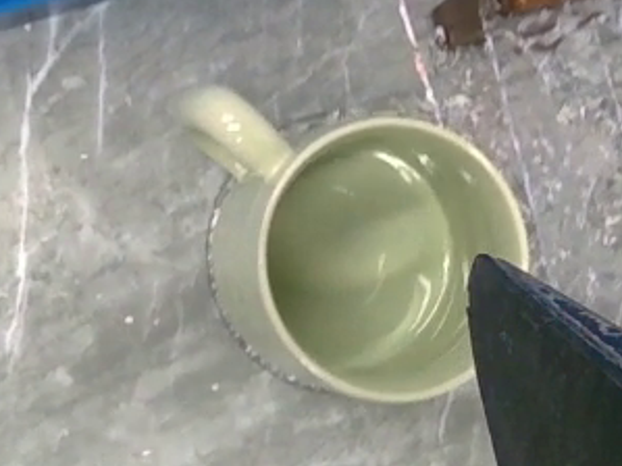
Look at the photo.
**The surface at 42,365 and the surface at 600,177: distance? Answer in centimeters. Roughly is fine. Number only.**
25

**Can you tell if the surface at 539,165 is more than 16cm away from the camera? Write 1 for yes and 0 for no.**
1

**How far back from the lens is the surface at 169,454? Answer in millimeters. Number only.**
367

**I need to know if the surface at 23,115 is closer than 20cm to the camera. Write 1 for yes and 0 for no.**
0

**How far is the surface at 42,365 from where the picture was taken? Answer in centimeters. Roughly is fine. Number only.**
36

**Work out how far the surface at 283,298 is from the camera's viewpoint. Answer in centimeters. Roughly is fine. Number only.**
37

